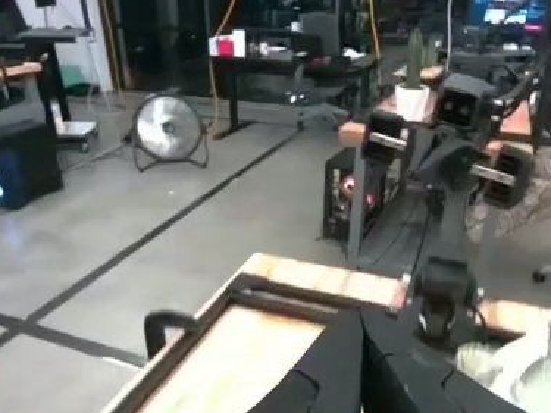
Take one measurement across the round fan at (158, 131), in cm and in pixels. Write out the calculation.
True size ≈ 59.5 cm
Opposite edges: (132, 133), (204, 129)
Size in the image = sqrt((204 - 132)^2 + (133 - 129)^2) = 72 px
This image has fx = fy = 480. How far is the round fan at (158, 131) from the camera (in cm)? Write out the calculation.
Distance = focal length * true size / size in the image = 480 * 59.5 / 72 = 396.7 cm
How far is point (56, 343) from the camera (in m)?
2.105
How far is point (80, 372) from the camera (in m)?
1.949
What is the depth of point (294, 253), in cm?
286.7
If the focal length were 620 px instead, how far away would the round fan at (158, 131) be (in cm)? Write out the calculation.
Distance = focal length * true size / size in the image = 620 * 59.5 / 72 = 512.4 cm
